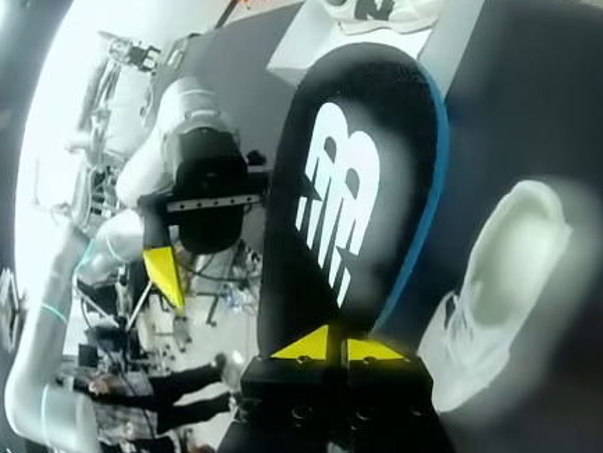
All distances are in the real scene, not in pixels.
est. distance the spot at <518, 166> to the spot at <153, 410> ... 2.194 m
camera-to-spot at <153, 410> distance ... 1.496 m
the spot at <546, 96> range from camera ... 0.254 m
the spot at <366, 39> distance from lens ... 0.506 m
